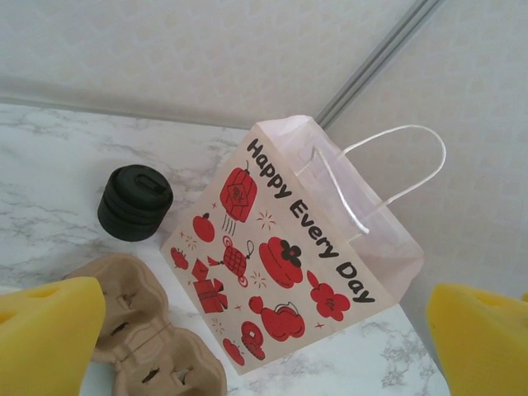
The brown pulp cup carrier would end up on which side, right or left, if the picture were turned through 180°?
Answer: Right.
If this photo were flipped left to right, which half would the black lid appear in, left or right?
Answer: Right.
Sweeping your gaze up the frame from its lower edge, which would you notice first, the brown pulp cup carrier or the black lid?
Answer: The brown pulp cup carrier.
If the photo is rotated 90 degrees clockwise, which ends up farther left: the black lid or the brown pulp cup carrier?
Answer: The brown pulp cup carrier.
